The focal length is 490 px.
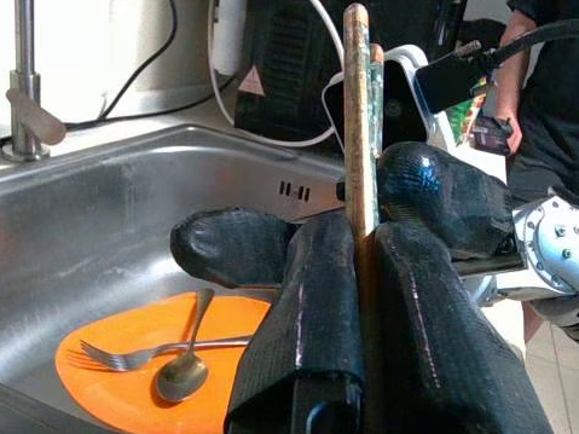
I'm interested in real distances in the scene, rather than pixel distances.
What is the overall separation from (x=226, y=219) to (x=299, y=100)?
21.61 inches

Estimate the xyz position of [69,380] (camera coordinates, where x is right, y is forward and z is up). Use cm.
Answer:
(-17.6, 39.8, -13.1)

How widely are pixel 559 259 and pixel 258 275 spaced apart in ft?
0.62

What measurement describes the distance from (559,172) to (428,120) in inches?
37.91

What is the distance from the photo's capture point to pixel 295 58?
661 mm

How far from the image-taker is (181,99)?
31.74 inches

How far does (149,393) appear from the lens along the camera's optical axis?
1.355ft

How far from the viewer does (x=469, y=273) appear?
17.4 cm

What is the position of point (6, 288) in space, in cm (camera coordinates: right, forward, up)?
(-26.8, 47.2, -6.8)

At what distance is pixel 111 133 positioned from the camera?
0.64m

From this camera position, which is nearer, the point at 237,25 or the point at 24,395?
the point at 24,395

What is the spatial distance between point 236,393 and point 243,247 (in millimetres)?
99

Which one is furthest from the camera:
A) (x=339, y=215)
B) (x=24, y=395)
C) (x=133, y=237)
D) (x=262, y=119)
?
(x=262, y=119)

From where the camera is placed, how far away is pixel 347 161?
0.358 feet

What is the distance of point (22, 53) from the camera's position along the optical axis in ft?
1.58

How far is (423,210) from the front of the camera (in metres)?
0.13

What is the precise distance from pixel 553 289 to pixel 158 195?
1.641 feet

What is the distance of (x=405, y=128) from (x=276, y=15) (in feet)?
1.64

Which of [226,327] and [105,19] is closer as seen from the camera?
[226,327]

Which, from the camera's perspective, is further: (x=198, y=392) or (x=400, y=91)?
(x=198, y=392)

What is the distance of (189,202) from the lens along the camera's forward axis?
67.7 centimetres

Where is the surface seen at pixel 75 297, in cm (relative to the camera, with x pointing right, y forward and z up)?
(-23.6, 54.7, -9.0)

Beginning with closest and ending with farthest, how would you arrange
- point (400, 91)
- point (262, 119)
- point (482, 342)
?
1. point (482, 342)
2. point (400, 91)
3. point (262, 119)
